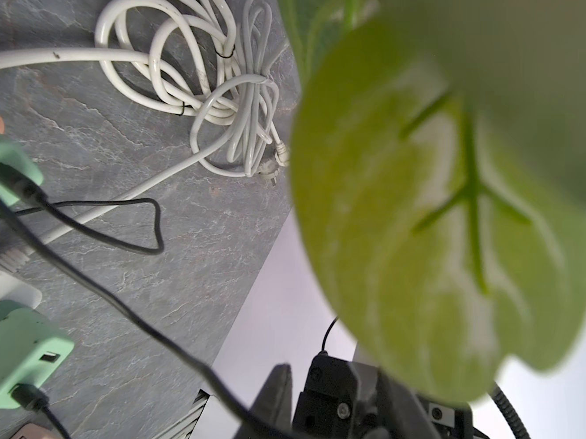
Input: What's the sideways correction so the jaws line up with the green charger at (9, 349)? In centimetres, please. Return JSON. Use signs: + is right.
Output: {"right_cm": -18.3}
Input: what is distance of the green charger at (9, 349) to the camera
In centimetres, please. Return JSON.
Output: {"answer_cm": 17.0}
